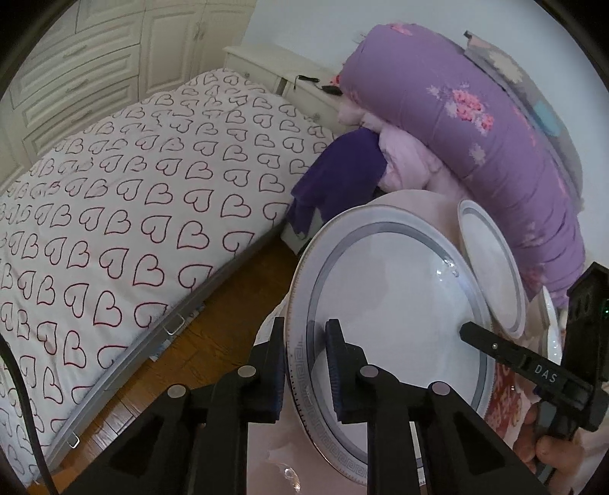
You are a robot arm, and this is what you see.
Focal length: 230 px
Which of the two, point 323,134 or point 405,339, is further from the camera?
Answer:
Point 323,134
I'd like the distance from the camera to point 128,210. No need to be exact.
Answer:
694 mm
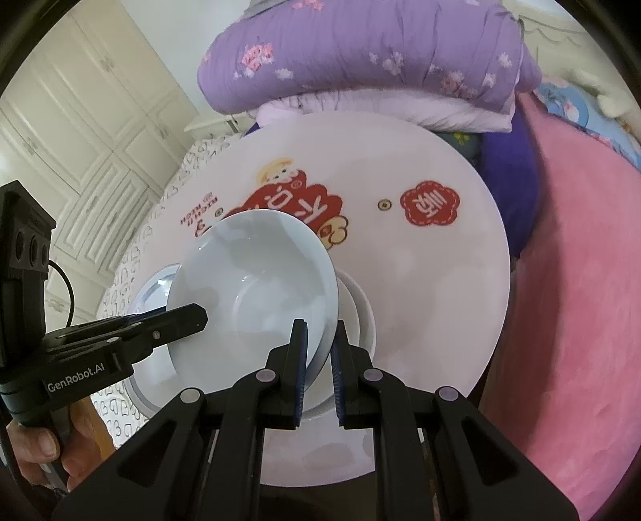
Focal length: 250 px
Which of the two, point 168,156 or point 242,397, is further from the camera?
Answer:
Point 168,156
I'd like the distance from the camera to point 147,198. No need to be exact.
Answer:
1581 mm
